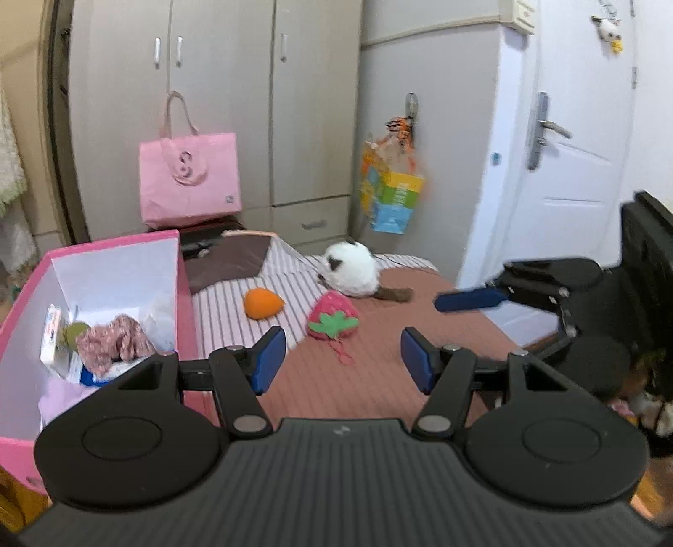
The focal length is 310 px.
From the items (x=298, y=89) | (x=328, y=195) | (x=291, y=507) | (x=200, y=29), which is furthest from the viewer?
(x=328, y=195)

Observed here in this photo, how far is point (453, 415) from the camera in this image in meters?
0.063

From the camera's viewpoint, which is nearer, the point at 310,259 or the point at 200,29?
the point at 310,259

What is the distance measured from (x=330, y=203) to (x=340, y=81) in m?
0.499

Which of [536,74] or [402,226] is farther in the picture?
[402,226]

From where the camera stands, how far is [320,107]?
106.4 cm

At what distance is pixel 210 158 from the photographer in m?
0.860

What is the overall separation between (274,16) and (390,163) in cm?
65.8

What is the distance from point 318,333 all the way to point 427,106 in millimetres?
749

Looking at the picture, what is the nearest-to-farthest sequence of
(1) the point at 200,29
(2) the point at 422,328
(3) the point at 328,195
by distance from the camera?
(2) the point at 422,328 < (1) the point at 200,29 < (3) the point at 328,195

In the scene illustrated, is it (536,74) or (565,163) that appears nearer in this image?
(536,74)

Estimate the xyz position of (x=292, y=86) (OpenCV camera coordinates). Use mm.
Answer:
(-164, -609, 974)

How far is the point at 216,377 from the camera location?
0.268 ft

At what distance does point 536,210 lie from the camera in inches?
31.71

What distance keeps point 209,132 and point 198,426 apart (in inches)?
41.13

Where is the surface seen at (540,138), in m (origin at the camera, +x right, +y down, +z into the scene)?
(0.534, -0.327, 0.667)

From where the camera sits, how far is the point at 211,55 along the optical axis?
78.2cm

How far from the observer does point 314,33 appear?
2.953 feet

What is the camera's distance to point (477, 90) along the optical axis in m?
0.633

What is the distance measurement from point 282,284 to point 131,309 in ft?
0.754

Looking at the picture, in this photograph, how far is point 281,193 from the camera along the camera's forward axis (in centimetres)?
115.4

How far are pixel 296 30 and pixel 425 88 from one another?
49.9cm

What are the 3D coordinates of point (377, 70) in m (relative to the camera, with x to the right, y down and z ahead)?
(0.138, -0.703, 1.005)
